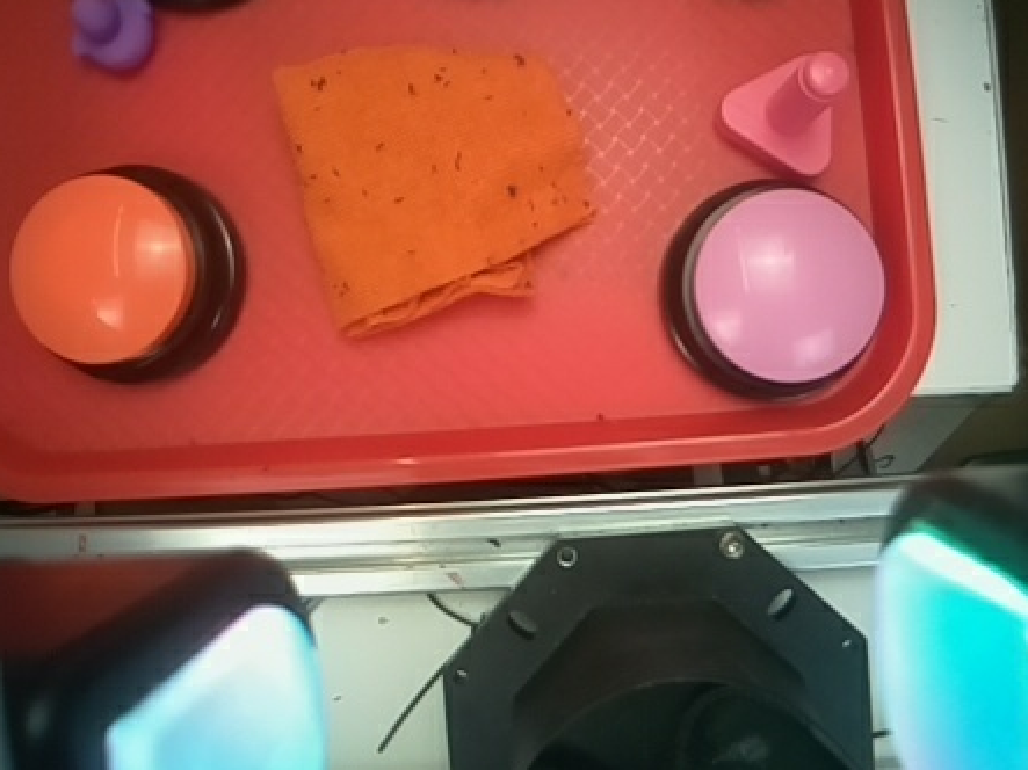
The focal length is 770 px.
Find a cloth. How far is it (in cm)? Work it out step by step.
Location: (432, 182)
Edge pixels: (304, 203), (584, 139)
Size in pixels = √((584 − 304)² + (203 − 139)²) = 287 px
Physical size ≈ 11.1 cm
Depth = focal length × physical size / size in pixels = 770 × 11.1 / 287 = 29.8 cm
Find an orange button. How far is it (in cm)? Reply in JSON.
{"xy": [112, 272], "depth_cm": 25.9}
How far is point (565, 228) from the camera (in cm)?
29.6
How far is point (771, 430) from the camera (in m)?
0.28
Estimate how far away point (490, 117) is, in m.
0.30
